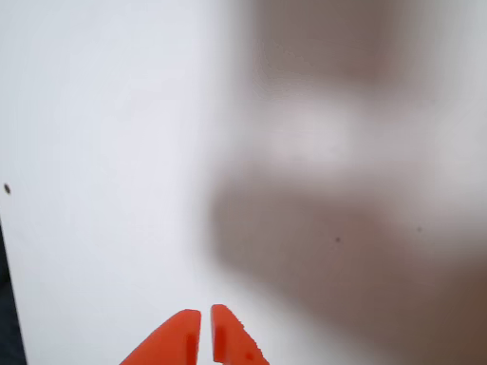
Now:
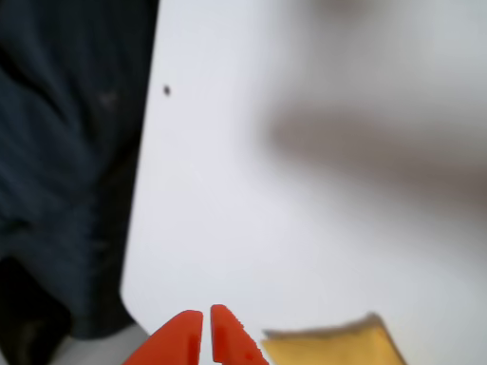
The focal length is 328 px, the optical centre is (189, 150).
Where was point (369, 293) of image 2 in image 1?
out of view
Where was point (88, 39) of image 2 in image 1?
out of view
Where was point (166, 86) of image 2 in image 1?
[6, 185]
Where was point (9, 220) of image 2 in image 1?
out of view
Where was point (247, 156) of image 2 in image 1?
[93, 262]
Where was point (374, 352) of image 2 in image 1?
out of view
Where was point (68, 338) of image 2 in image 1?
out of view
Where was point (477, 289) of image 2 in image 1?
out of view
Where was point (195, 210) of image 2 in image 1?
[67, 320]
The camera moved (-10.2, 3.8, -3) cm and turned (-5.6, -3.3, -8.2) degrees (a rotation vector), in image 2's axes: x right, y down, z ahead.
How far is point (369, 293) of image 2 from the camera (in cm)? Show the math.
In image 1: out of view, so can't triangulate
Depth ≈ 22.6 cm
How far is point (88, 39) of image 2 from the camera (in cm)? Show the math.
In image 1: out of view, so can't triangulate
Depth ≈ 36.4 cm
